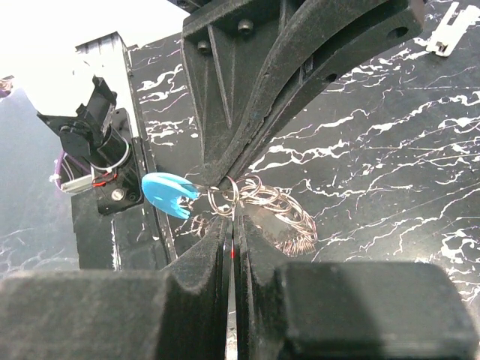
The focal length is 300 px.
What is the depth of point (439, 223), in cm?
36.2
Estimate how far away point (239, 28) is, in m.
0.133
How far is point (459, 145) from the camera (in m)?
0.404
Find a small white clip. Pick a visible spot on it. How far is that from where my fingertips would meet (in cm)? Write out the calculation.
Where the fingertips would meet: pixel (224, 216), depth ≈ 14.9 cm
Small white clip: pixel (447, 35), depth ≈ 46.3 cm
Ahead = object depth - fingertip depth = 46.3 - 14.9 = 31.4 cm
Right of the fingertips ≈ 33.6 cm
Down from the fingertips ≈ -25.0 cm
Total distance = sqrt(ahead^2 + right^2 + down^2) = sqrt(31.4^2 + 33.6^2 + (-25.0)^2) = 52.3 cm
